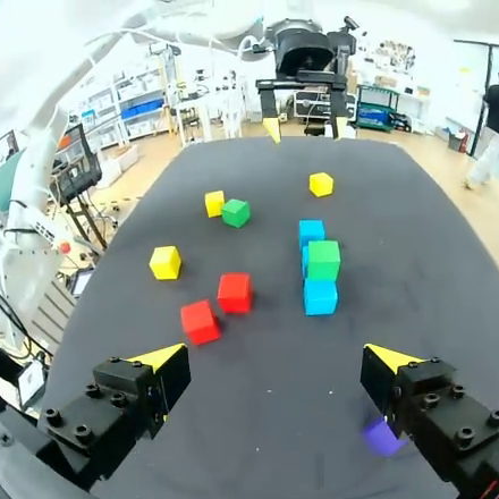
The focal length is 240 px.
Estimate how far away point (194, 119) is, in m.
2.673
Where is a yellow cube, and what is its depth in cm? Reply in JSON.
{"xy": [165, 263], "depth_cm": 26.9}
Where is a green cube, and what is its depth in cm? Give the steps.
Position in the image: (323, 254)
Edge pixels: (324, 240), (324, 280)
Apparent span = 280 − 240 = 40 px
Real span ≈ 4.0 cm
Depth = focal length × real span / apparent span = 240 × 4.0 / 40 = 24.0 cm
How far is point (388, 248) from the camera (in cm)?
32.3
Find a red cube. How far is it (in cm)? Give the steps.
Position in the image: (235, 286)
Edge pixels: (234, 273), (234, 312)
Apparent span = 312 − 273 = 39 px
Real span ≈ 4.1 cm
Depth = focal length × real span / apparent span = 240 × 4.1 / 39 = 25.2 cm
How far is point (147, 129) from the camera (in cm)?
350.0
